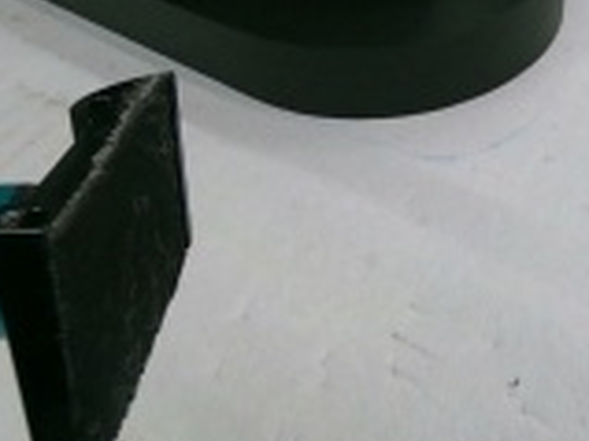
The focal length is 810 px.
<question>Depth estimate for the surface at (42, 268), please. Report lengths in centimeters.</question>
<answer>7.6 cm</answer>
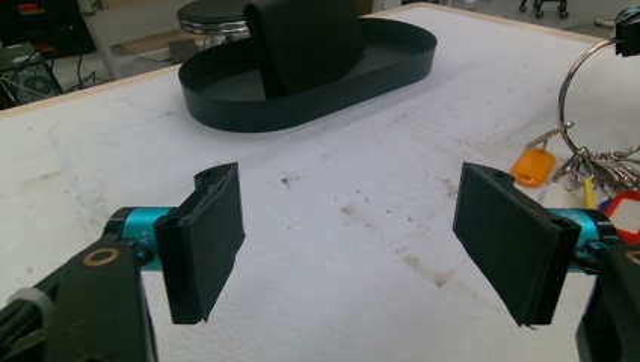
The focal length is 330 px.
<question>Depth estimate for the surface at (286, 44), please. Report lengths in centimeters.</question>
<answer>27.9 cm</answer>
